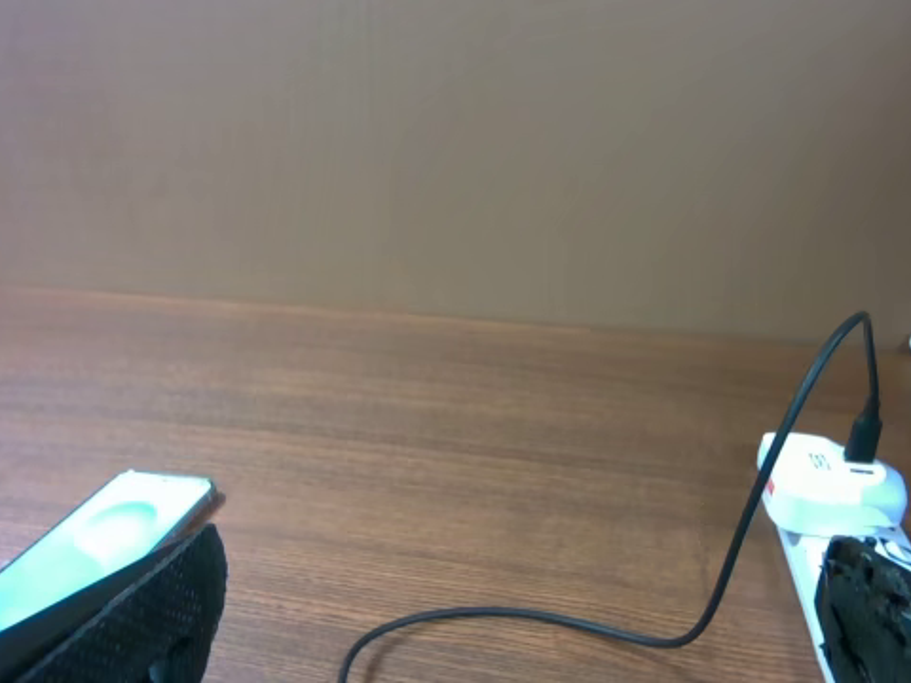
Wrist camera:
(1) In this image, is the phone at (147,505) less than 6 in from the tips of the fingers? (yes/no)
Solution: No.
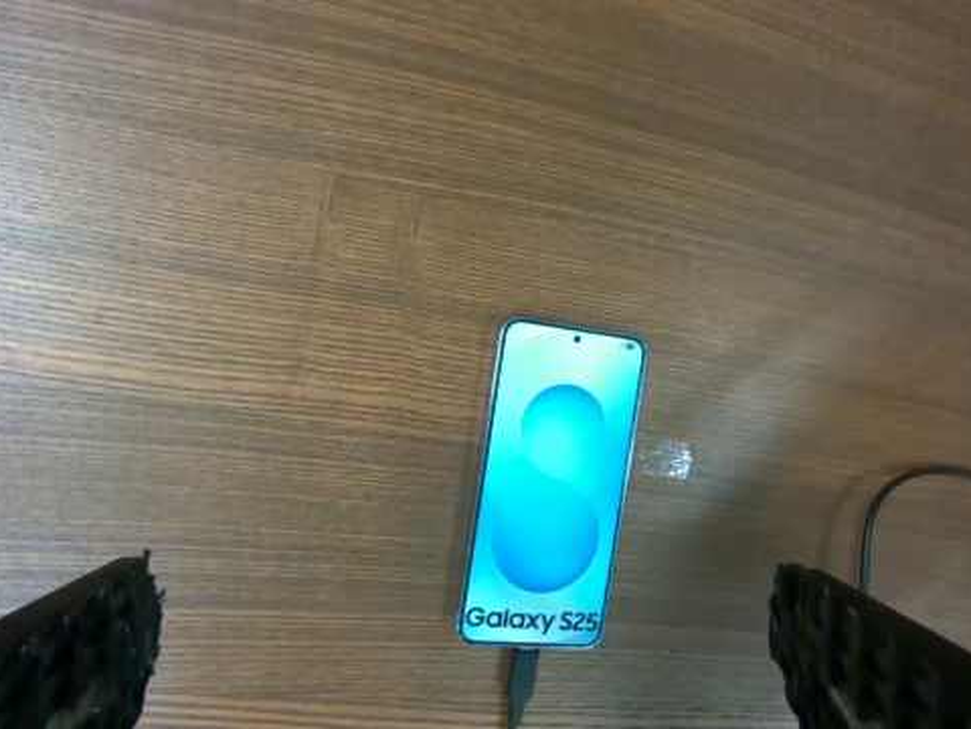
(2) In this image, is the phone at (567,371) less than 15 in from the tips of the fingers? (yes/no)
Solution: Yes.
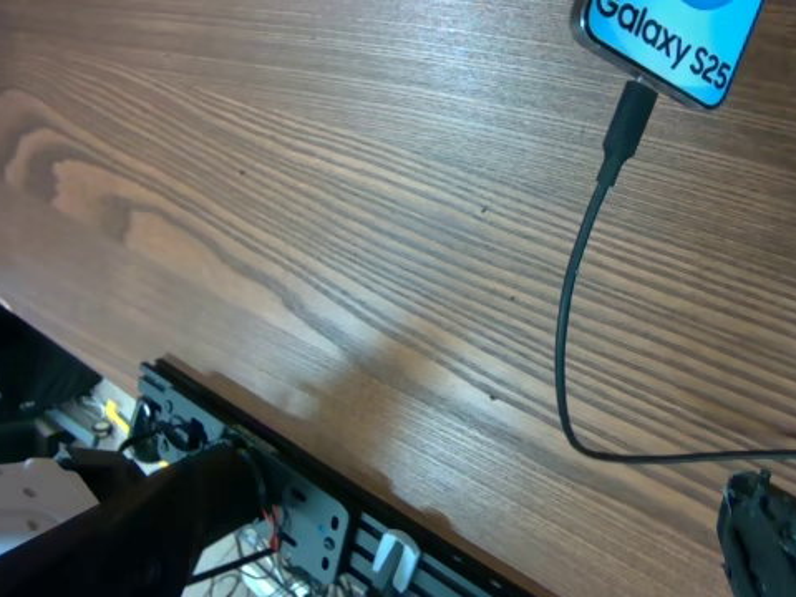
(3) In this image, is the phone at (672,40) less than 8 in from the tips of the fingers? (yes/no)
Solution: Yes.
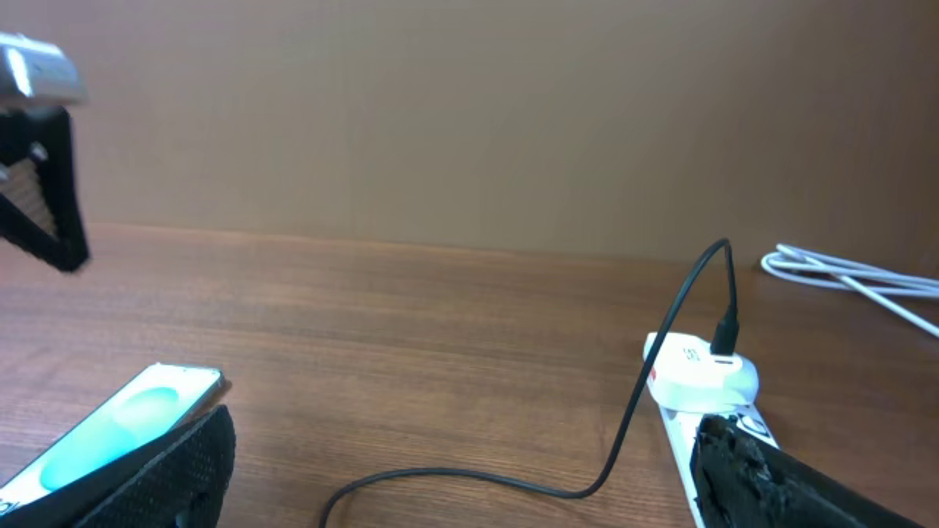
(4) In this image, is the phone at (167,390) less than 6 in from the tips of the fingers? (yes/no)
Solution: No.
